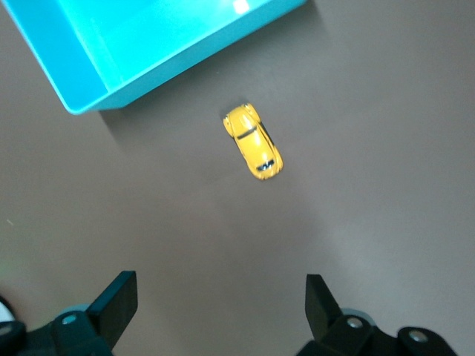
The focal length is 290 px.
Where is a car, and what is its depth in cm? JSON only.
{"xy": [254, 140], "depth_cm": 38.0}
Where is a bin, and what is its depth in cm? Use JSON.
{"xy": [73, 67], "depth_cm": 36.4}
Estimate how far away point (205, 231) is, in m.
0.45
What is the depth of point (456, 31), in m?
0.36
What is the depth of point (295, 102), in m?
0.40
